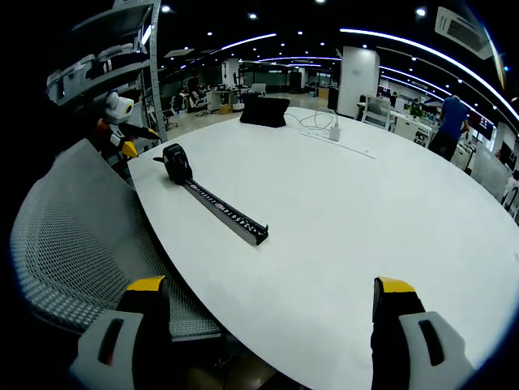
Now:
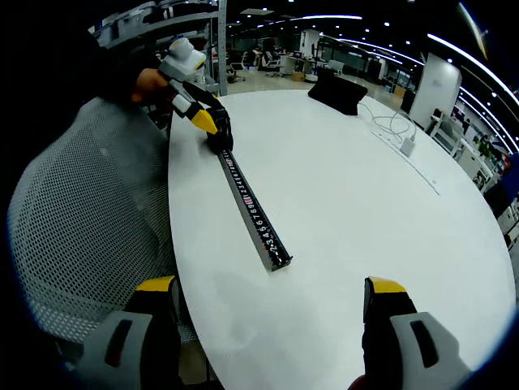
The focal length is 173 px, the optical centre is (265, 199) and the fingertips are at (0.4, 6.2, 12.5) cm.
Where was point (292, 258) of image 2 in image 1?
[267, 228]
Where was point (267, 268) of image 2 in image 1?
[252, 245]
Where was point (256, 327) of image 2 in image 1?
[257, 296]
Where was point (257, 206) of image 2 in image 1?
[228, 207]
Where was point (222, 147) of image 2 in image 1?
[184, 178]
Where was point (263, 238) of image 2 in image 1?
[241, 224]
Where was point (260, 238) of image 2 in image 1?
[239, 225]
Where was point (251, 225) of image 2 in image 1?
[229, 220]
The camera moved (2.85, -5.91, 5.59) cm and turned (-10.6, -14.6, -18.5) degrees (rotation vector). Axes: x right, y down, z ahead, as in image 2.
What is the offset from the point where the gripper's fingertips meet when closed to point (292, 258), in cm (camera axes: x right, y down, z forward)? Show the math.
Same point in image 1: (267, 228)
Lens distortion: small
Corrected for the turn = (267, 228) rotated by (10.6, 14.6, 18.5) degrees = (307, 203)
Shift in y = 203 - 258 = -55 px
Pixels from centre = 203 - 199 = 4 px
Depth = (focal length * move down - pixels from centre * move ahead) / shift = (173 * (-5.91) - 4 * 5.59) / (-55) = (-1022.43 - 22.36) / (-55) = -1044.79 / (-55) = 19.0 cm
Right of the camera ≈ 3.0 cm
Down from the camera ≈ 6.7 cm
Offset = (right, down, depth) - fingertips = (3.0, 6.7, 19.0) - (0.4, 6.2, 12.5) = (2.6, 0.5, 6.5) cm
Between the fingers? no
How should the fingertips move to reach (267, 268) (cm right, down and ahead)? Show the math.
Same point in image 1: (252, 245)
Lens distortion: small
Corrected for the turn = (252, 245) rotated by (10.6, 14.6, 18.5) degrees = (287, 213)
Shift in y = 213 - 268 = -55 px
Pixels from centre = 213 - 199 = 14 px
Depth = (focal length * move down - pixels from centre * move ahead) / shift = (173 * (-5.91) - 14 * 5.59) / (-55) = (-1022.43 - 78.26) / (-55) = -1100.69 / (-55) = 20.0 cm
Right of the camera ≈ 0.2 cm
Down from the camera ≈ 8.4 cm
Offset = (right, down, depth) - fingertips = (0.2, 8.4, 20.0) - (0.4, 6.2, 12.5) = (-0.2, 2.2, 7.5) cm
Between the fingers? no
